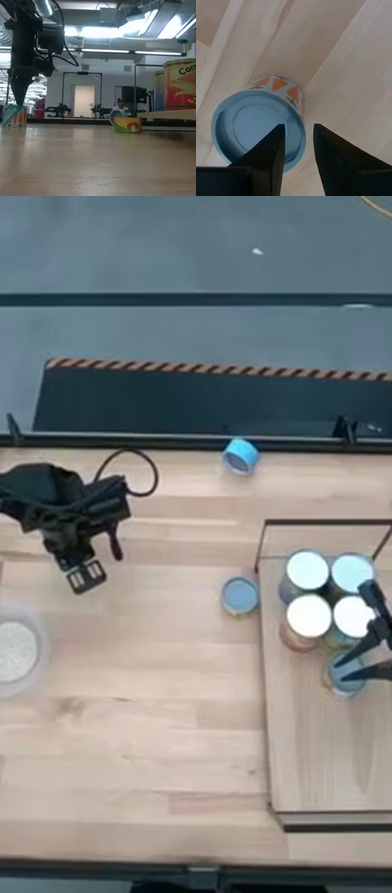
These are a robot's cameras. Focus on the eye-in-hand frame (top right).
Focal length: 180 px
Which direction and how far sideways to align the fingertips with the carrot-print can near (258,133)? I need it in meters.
Left by 0.026 meters
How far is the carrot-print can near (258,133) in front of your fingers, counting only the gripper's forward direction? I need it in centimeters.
1.0 centimeters
